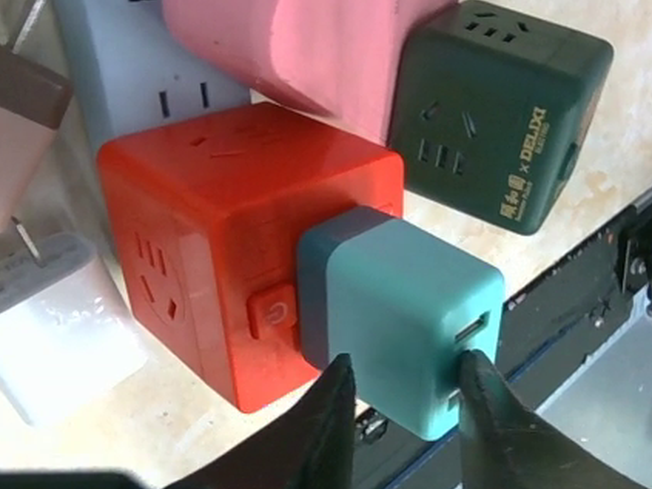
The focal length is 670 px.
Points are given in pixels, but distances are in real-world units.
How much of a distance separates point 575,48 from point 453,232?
6.13 inches

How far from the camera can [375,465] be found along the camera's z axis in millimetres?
377

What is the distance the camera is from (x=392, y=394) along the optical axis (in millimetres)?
150

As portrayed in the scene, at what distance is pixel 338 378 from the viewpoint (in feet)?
0.414

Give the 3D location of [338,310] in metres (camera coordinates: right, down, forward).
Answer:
(0.003, 0.015, 0.154)

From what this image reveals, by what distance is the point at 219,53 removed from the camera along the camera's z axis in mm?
162

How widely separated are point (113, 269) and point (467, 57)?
0.442ft

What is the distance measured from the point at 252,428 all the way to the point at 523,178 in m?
0.173

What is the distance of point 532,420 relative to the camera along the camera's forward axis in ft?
0.326

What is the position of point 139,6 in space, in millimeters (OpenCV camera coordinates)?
(-47, -61, 181)

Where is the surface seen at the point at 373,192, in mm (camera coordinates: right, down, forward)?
(13, -13, 173)

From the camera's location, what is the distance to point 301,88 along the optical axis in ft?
0.547

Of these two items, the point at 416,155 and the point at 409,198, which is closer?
the point at 416,155

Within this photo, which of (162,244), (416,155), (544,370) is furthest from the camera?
(544,370)

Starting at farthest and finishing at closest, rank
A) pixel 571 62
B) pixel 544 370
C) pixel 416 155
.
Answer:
pixel 544 370 > pixel 416 155 > pixel 571 62

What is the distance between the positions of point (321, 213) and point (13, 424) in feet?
0.459

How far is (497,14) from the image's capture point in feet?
0.718

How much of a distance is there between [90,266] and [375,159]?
8.9 centimetres

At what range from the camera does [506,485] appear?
0.080m

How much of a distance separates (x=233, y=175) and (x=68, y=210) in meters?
0.078

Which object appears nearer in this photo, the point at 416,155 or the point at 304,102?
the point at 304,102

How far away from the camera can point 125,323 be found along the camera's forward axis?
0.700 feet

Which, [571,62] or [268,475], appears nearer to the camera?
[268,475]
